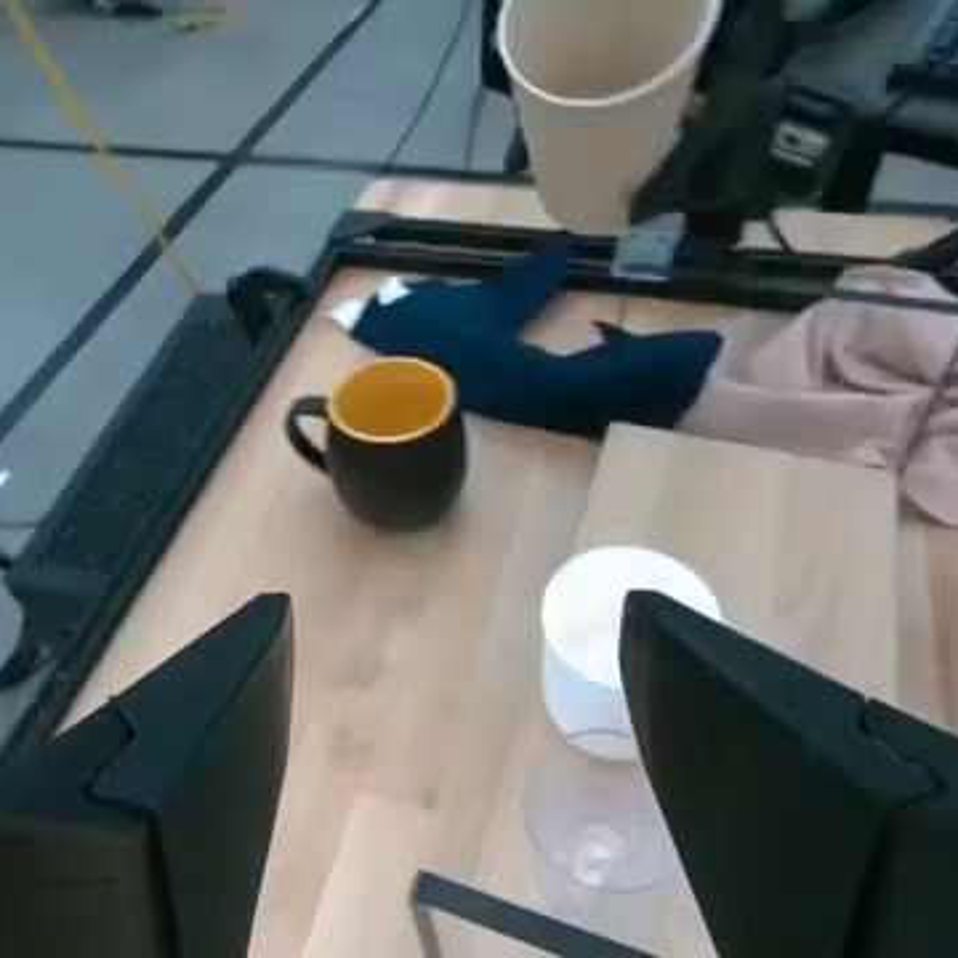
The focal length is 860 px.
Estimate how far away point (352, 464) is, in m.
0.594
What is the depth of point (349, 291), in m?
0.883
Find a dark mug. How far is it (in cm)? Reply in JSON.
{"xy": [389, 456], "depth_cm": 57.9}
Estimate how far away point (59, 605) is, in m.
1.017
